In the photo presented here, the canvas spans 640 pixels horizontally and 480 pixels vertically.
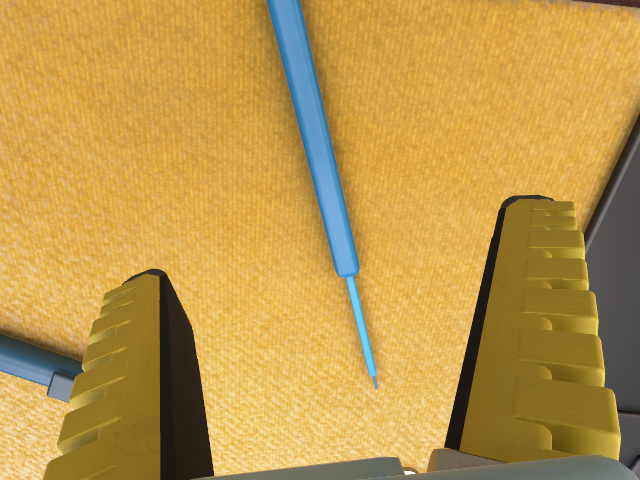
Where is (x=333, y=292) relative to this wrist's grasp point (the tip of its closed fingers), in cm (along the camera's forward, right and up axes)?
(14.4, 0.5, -2.5)

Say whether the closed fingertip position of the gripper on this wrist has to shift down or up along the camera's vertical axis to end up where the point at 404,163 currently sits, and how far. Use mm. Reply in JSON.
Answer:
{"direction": "up", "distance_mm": 55}

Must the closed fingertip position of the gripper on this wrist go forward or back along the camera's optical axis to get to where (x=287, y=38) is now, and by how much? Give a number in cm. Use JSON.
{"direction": "forward", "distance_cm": 6.5}

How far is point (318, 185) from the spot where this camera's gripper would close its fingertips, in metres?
0.107

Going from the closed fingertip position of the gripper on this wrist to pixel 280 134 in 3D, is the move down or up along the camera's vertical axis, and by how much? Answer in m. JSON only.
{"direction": "up", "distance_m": 0.070}

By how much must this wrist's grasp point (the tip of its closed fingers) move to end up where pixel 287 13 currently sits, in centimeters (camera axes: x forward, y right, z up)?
(6.0, -1.9, 11.8)

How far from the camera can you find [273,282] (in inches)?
11.04

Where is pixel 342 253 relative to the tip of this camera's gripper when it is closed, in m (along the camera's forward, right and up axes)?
(0.118, 0.010, 0.002)

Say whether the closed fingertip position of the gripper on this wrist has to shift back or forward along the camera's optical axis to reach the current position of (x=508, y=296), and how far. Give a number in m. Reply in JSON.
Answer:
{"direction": "back", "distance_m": 0.055}

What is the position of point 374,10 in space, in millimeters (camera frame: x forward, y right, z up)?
(210, 27, 115)

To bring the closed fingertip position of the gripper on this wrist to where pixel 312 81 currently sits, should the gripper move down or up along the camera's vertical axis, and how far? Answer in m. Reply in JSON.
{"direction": "up", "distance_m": 0.091}

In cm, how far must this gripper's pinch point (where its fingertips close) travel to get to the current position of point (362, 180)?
12.1

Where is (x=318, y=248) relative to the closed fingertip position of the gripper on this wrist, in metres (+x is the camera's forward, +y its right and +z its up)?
(0.129, -0.005, 0.005)

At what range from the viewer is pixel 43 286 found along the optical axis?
28.1cm

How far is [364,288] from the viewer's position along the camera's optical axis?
0.283 m

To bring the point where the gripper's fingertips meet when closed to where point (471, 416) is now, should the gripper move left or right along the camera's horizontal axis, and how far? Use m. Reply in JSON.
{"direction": "right", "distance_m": 0.019}

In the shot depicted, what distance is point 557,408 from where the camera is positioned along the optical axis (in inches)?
2.37

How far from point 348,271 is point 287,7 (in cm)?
14.9
